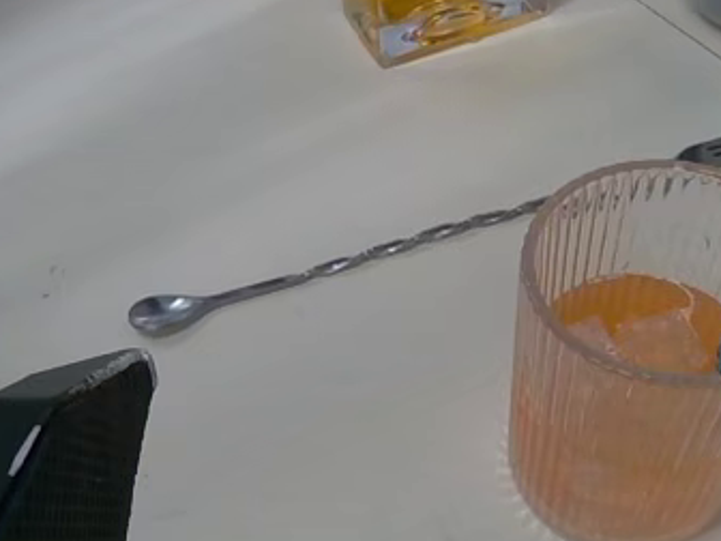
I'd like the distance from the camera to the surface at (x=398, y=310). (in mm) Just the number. 303
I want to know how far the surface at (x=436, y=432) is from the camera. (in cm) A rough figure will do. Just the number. 27
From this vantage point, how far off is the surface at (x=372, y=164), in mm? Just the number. 353
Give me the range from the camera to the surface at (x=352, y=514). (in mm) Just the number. 255
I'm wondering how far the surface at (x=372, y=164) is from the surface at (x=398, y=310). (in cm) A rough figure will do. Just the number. 8
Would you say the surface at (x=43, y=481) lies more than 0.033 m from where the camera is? yes
